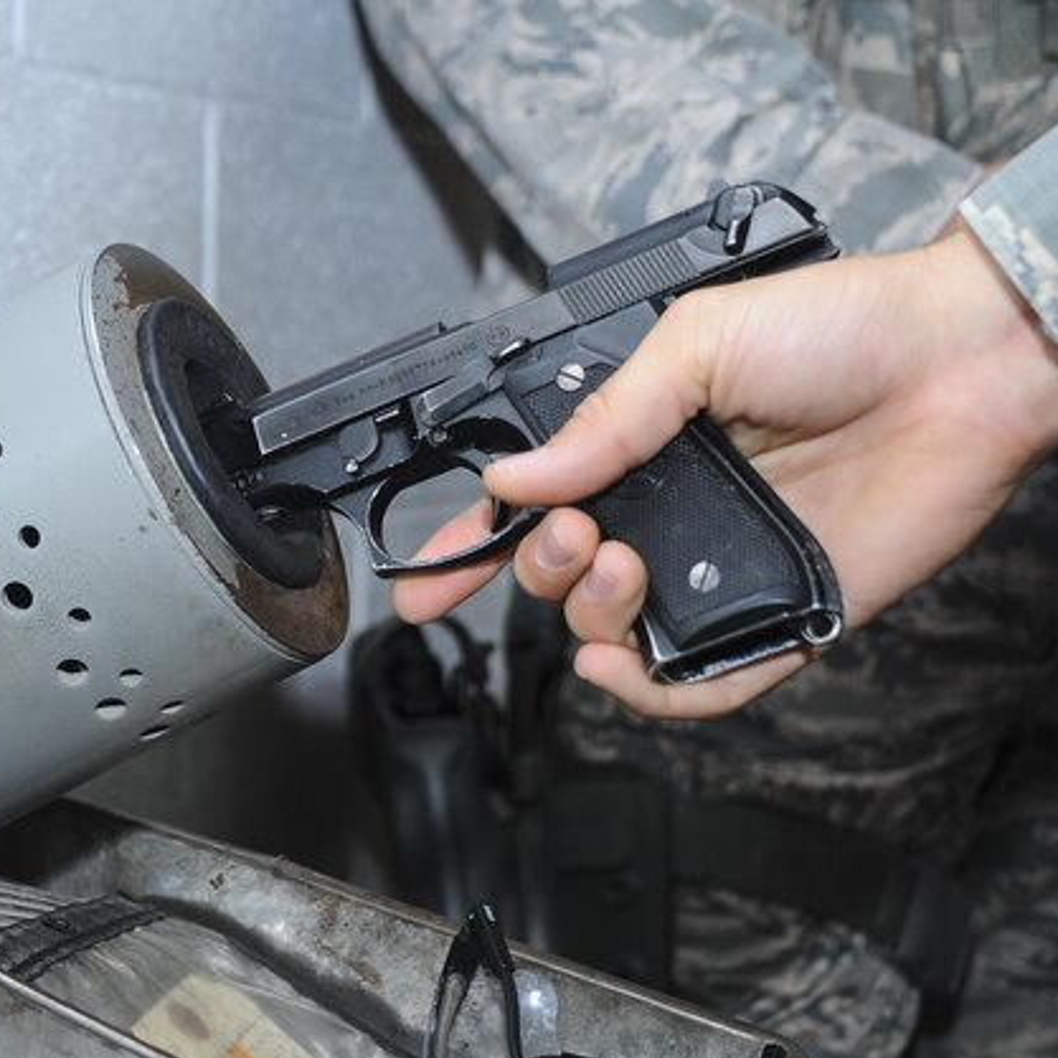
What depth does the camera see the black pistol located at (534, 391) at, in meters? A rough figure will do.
Roughly 0.85 m from the viewpoint.
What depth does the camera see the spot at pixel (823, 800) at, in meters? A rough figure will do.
Roughly 1.25 m from the viewpoint.
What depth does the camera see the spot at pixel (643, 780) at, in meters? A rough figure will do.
Roughly 1.26 m from the viewpoint.
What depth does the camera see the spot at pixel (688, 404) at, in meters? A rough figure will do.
Roughly 0.85 m from the viewpoint.
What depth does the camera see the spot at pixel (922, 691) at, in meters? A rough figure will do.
Roughly 1.24 m from the viewpoint.
